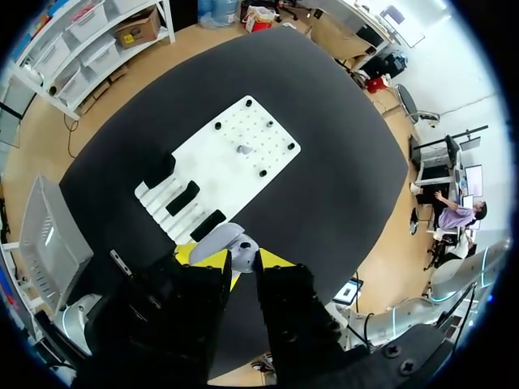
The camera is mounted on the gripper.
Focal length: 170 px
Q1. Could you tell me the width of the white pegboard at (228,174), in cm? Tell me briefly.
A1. Edge to edge, the white pegboard at (228,174) spans 15.8 cm.

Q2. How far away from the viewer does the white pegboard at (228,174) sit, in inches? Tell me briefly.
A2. The white pegboard at (228,174) lies at roughly 11.8 in from the camera.

